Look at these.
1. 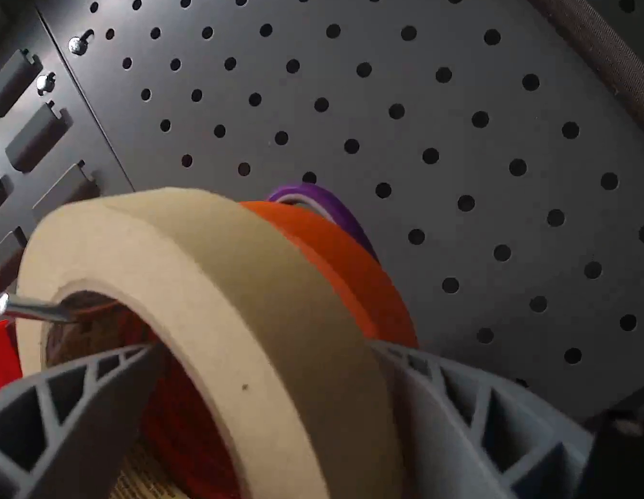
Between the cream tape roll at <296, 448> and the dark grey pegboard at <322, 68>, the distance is 18.8 centimetres.
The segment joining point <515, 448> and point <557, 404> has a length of 13.4 centimetres.
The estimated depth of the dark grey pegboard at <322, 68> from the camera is 21.9 centimetres.
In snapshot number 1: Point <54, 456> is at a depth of 6.6 centimetres.
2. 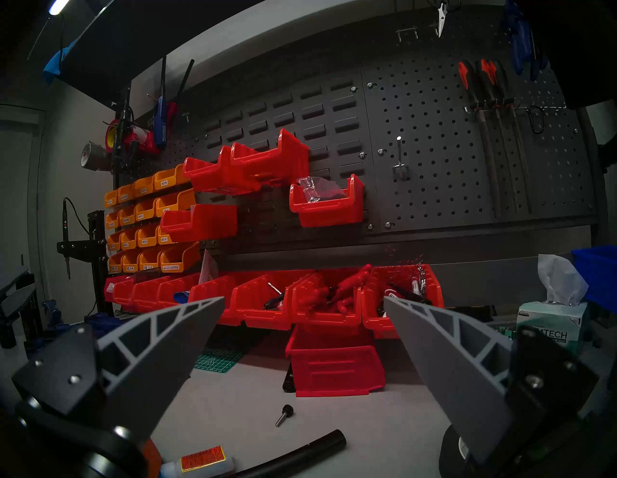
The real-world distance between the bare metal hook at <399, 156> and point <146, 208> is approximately 71.1 centimetres.
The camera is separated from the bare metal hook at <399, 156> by 45.6 centimetres.
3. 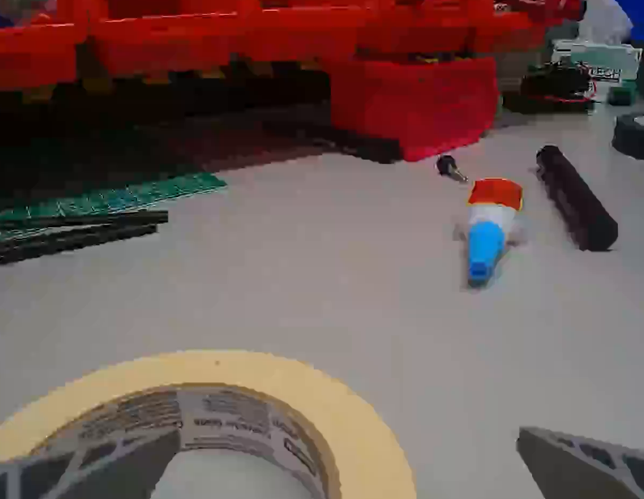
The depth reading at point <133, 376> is 15.0 centimetres.
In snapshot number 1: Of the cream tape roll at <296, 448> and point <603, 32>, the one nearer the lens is the cream tape roll at <296, 448>.
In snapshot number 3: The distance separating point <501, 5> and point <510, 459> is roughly 44.9 centimetres.
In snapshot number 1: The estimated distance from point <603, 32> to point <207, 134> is 18.2 centimetres.
